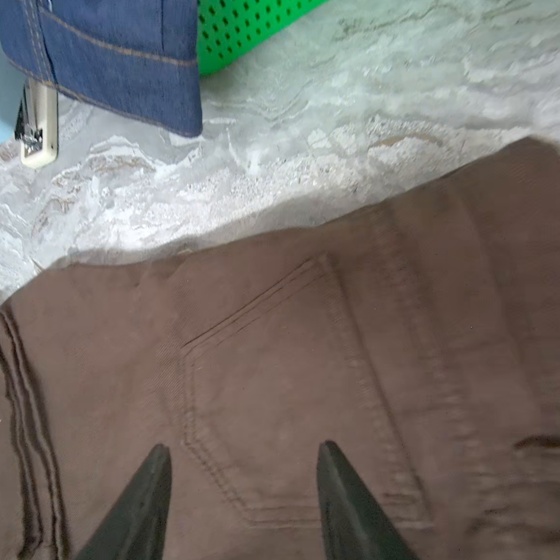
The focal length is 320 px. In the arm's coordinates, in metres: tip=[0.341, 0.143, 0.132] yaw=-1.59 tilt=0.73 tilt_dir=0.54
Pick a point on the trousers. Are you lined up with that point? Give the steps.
Trousers: pixel (301, 343)
Spot straight below the gripper: (311, 394)
Gap right in the picture: about -0.005 m
Gap up in the picture: about 0.027 m
Picture right, in the arm's axes = (cos(yaw), sin(yaw)) = (cos(-1.59), sin(-1.59)) = (-0.019, -1.000)
Picture up, in the arm's axes = (-sin(yaw), cos(yaw)) = (1.000, -0.019)
Move = gap right * picture right + gap up * picture up = -0.005 * (-0.019, -1.000) + 0.027 * (1.000, -0.019) = (0.027, 0.004) m
Target = tip + move = (0.341, 0.143) + (0.027, 0.004) = (0.368, 0.147) m
Length of the move = sqrt(0.027^2 + 0.004^2) = 0.027 m
Lined up (within 0.02 m)? 0.027 >= 0.02, so no
